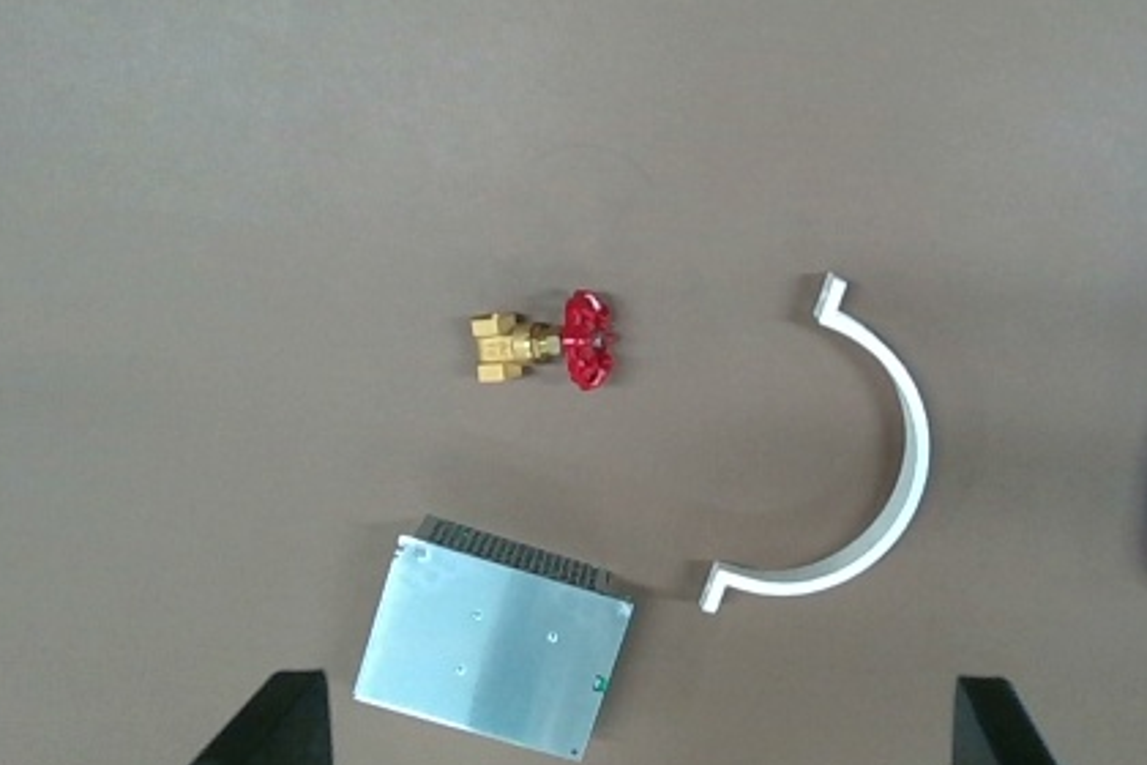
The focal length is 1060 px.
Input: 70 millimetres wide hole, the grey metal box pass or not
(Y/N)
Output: N
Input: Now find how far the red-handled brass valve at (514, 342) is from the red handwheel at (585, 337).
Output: 43 millimetres
